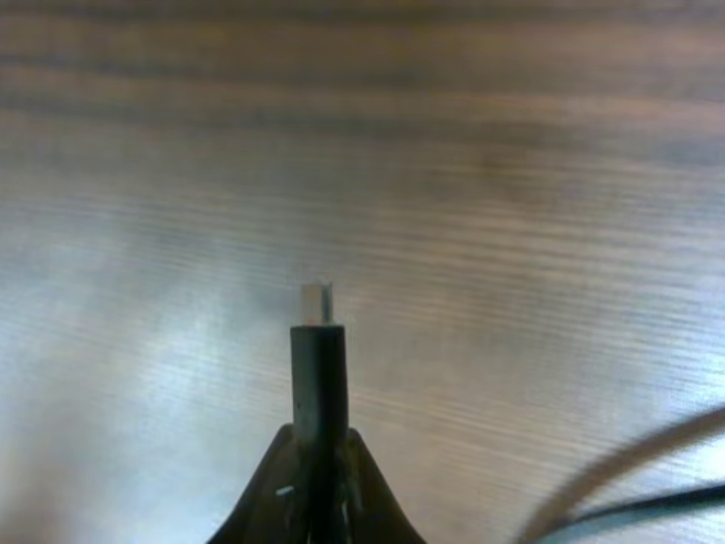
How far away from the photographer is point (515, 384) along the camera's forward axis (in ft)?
0.358

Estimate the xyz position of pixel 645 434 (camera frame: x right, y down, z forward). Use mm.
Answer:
(58, 33, 104)

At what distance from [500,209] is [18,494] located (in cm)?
26.1

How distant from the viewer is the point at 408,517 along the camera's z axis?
0.138m

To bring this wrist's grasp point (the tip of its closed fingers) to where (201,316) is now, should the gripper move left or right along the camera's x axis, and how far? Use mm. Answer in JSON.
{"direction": "left", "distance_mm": 37}

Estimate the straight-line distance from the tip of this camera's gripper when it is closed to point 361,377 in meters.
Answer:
0.030

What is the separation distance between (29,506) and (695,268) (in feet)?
0.931

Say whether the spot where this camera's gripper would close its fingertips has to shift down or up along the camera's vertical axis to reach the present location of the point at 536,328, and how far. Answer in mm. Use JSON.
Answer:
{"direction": "up", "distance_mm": 23}

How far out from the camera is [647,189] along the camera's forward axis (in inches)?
3.35

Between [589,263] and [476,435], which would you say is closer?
[589,263]

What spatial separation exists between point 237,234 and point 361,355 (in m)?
0.042

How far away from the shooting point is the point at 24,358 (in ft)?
0.562

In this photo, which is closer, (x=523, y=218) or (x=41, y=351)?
(x=523, y=218)

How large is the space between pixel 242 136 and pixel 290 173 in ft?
0.044

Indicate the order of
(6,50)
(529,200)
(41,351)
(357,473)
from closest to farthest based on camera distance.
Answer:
(357,473) → (529,200) → (6,50) → (41,351)

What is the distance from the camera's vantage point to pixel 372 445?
0.430 ft

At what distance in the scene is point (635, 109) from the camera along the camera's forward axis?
8.1cm

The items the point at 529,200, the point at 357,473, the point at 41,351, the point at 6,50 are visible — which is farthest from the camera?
the point at 41,351

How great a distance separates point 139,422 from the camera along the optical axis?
0.163 m

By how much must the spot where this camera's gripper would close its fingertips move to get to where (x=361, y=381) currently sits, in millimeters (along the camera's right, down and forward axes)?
(7, -7, 28)

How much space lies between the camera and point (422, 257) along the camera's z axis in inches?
4.08

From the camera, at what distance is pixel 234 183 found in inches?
4.36

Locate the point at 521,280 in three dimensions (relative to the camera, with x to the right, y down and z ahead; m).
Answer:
(0.031, 0.002, 0.099)

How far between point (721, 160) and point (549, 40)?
3.3 cm

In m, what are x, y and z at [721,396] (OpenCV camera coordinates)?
(0.067, 0.023, 0.096)

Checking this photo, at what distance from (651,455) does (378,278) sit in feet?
0.222

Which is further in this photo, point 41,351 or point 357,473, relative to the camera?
point 41,351
